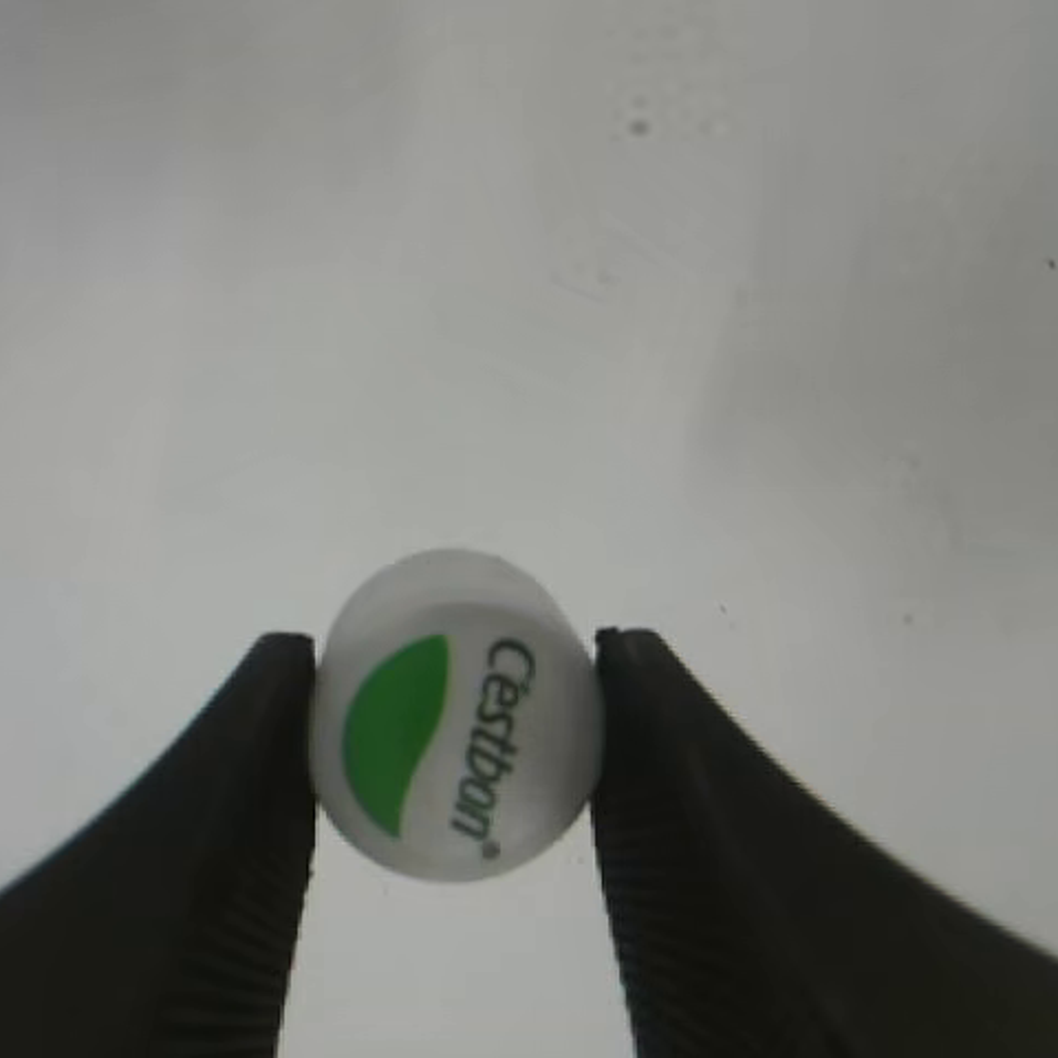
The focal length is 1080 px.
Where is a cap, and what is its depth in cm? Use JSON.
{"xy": [459, 748], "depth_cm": 10.5}
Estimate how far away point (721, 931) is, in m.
0.073
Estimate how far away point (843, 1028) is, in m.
0.056
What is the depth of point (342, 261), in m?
0.159
